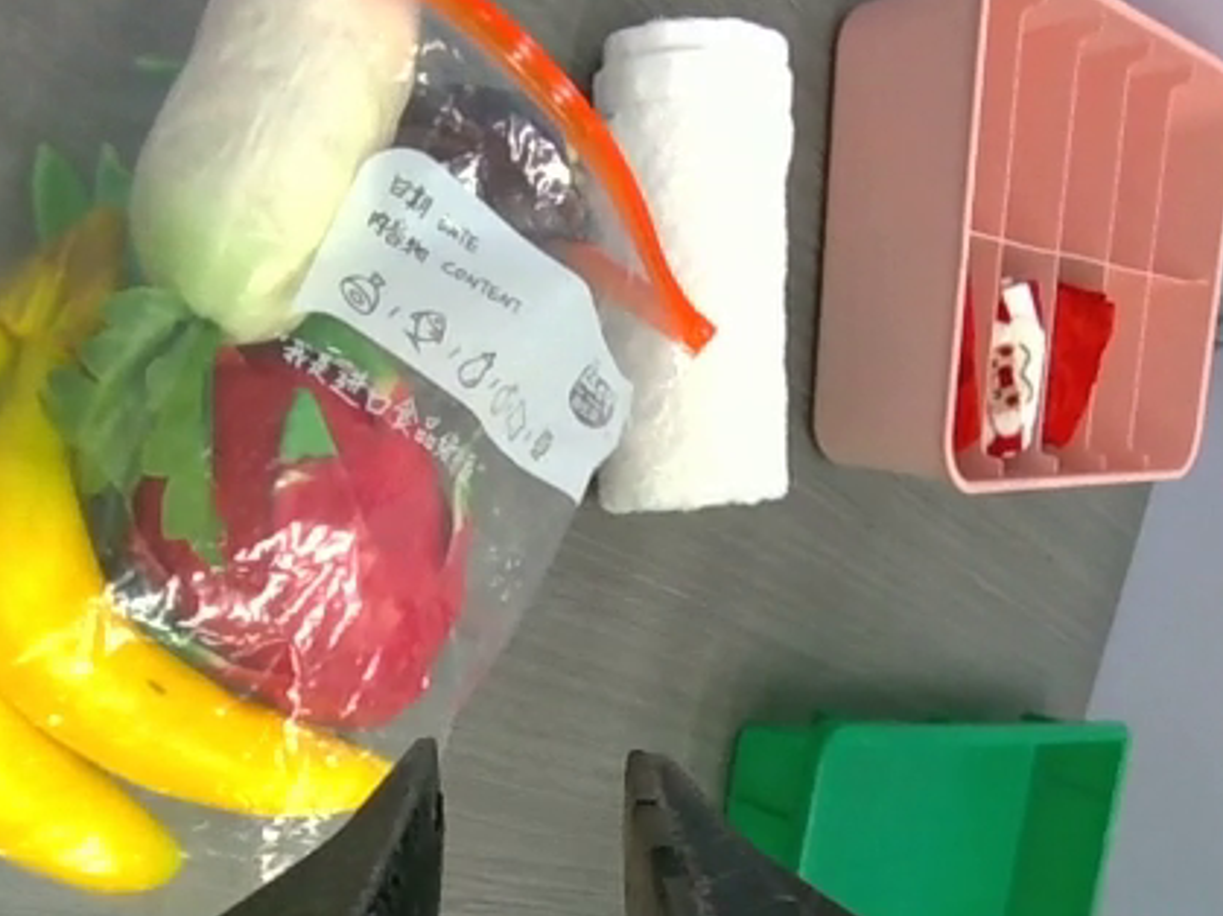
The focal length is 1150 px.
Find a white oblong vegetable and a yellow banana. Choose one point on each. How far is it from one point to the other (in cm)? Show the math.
White oblong vegetable: at (290, 94), depth ~ 27.3 cm
Yellow banana: at (45, 628), depth ~ 27.5 cm
Offset in the image plane ~ 14.1 cm
Depth offset = 27.5 - 27.3 = 0.2 cm
Distance = sqrt(offset in the image plane**2 + depth offset**2) = sqrt(14.1**2 + 0.2**2) = 14.1 cm
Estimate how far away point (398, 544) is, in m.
0.313
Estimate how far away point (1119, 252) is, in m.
0.656
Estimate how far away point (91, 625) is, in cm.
28.0
